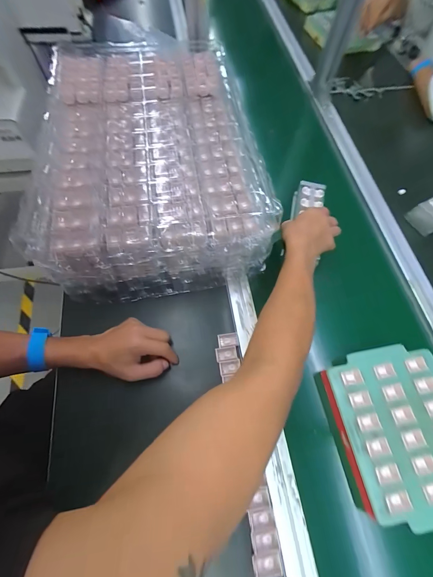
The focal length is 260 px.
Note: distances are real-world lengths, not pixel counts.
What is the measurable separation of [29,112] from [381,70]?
1.030 metres

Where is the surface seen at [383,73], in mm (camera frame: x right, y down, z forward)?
(533, -688, 829)

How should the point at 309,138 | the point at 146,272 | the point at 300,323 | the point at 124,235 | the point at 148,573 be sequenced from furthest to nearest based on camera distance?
1. the point at 309,138
2. the point at 146,272
3. the point at 124,235
4. the point at 300,323
5. the point at 148,573

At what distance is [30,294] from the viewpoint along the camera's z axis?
50.05 inches

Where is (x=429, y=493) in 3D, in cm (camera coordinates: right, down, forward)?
(28.9, 27.9, 35.2)

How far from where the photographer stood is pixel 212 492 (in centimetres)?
17.3

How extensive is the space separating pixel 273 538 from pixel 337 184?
1.141m

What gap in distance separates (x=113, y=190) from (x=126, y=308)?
7.79 inches

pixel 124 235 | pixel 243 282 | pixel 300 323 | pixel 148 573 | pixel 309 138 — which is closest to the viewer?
pixel 148 573

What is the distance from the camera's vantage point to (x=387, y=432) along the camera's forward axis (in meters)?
0.379

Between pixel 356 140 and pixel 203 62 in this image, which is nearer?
pixel 203 62

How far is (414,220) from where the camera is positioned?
54.6cm

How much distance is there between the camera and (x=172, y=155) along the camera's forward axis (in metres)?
0.448

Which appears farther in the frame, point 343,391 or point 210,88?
point 210,88

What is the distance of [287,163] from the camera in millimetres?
1238

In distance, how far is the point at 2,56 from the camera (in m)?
0.559

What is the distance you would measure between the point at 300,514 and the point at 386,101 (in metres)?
1.011

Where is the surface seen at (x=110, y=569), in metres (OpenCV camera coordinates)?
(-0.054, 0.144, 0.133)

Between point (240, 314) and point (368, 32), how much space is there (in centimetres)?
94.2

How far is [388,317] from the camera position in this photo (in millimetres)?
811

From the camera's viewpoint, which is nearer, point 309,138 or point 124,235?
point 124,235

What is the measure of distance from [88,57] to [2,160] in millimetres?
311

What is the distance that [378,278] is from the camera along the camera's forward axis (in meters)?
0.857
